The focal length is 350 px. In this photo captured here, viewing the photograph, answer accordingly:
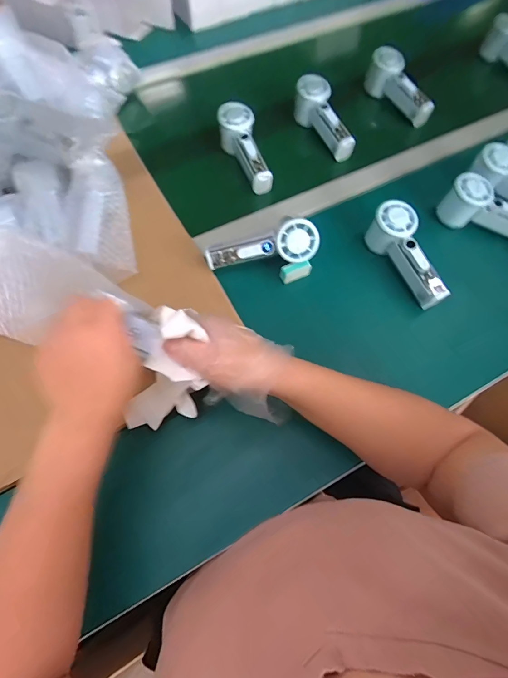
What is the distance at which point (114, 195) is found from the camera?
1.611 feet

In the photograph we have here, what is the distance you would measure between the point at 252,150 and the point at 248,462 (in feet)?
1.55

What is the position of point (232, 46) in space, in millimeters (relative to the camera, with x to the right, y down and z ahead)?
(-57, -776, 926)

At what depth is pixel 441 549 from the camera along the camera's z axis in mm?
234

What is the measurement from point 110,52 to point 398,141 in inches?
22.28

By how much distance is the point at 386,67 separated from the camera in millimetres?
644

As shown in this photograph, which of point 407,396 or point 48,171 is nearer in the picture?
point 407,396

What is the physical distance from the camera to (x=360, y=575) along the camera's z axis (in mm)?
236

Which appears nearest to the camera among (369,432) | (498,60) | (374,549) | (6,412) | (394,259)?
(374,549)

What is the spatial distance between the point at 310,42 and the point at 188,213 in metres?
0.70

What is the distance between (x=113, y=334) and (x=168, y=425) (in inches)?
5.58

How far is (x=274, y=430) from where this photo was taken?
41.1 cm

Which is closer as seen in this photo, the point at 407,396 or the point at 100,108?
the point at 407,396

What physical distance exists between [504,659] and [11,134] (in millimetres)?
722

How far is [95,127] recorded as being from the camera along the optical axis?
1.650 feet

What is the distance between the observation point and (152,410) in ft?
1.30

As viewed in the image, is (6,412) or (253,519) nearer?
(253,519)

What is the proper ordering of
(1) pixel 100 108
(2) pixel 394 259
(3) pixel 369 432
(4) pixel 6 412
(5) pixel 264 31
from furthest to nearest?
(5) pixel 264 31
(1) pixel 100 108
(2) pixel 394 259
(4) pixel 6 412
(3) pixel 369 432

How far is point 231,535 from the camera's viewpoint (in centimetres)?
37.9

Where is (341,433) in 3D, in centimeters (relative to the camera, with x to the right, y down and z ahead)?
(9.3, 10.0, 36.9)

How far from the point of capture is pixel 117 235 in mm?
462

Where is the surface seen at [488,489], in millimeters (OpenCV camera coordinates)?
(188, 121, 280)

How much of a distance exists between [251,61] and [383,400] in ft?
3.23
